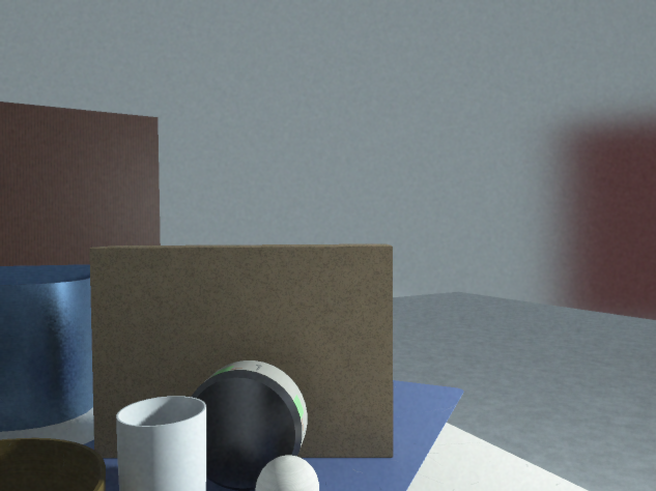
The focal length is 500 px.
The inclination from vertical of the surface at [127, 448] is 1°.
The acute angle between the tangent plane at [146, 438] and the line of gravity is 0°.
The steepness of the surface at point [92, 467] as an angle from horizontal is 86°.
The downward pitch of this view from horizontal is 2°.
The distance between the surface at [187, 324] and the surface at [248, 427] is 0.099 m.
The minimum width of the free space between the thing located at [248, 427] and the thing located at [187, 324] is 0.016 m.
